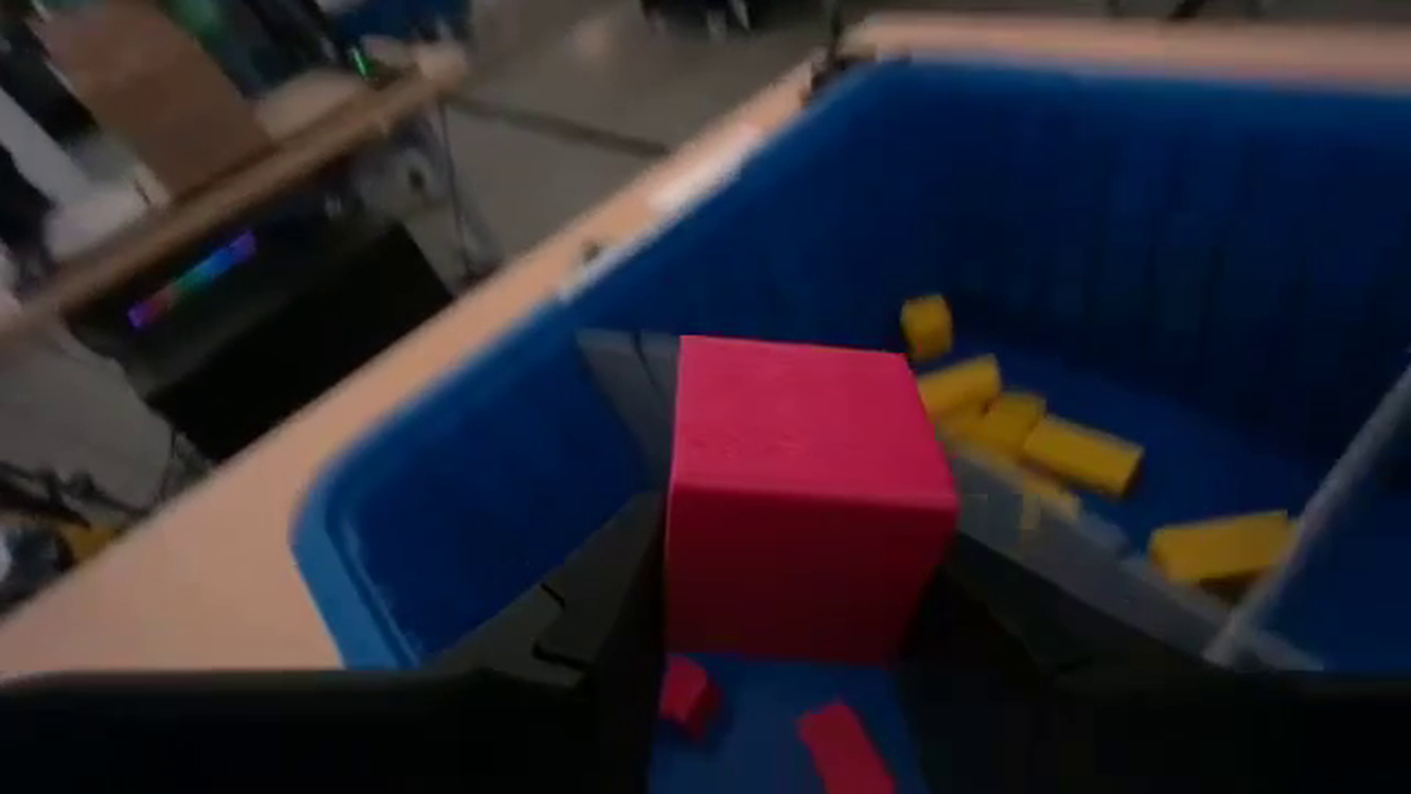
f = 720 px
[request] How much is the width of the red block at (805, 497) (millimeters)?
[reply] From the image, the width of the red block at (805, 497) is estimated at 32 millimeters.
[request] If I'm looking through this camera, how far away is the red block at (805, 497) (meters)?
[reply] The estimated depth of the red block at (805, 497) from the camera is 0.08 meters.
